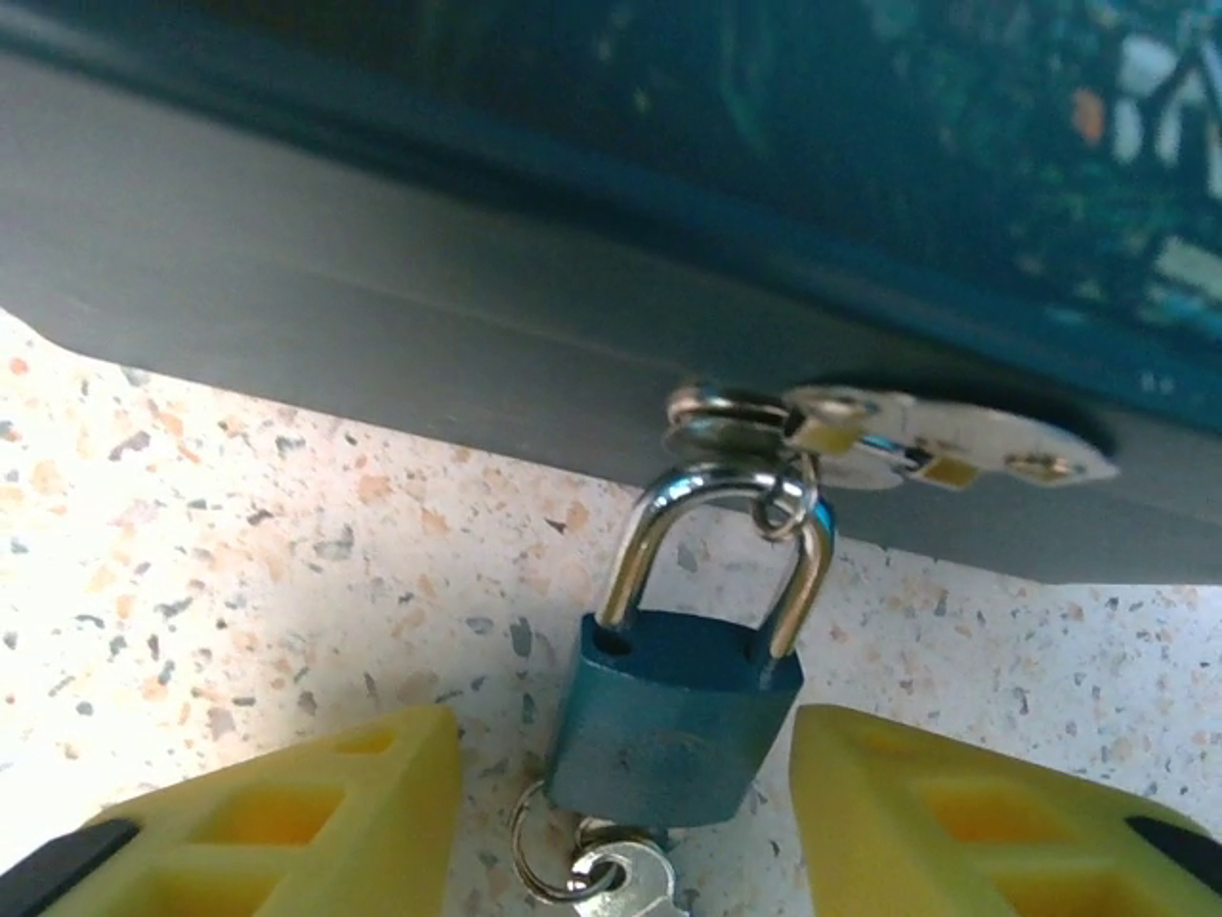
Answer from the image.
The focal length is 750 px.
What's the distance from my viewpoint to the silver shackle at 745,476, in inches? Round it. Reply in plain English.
From the viewpoint of this photo, the silver shackle at 745,476 is 3 inches away.
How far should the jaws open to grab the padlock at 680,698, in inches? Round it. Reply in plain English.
The real-world width of the padlock at 680,698 is close to 1 inch.
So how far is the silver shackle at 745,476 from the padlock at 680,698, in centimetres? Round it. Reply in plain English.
The real-world distance between the silver shackle at 745,476 and the padlock at 680,698 is approximately 3 centimetres.
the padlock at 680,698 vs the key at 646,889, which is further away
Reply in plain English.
Of the padlock at 680,698 and the key at 646,889, the one with the larger depth is the key.
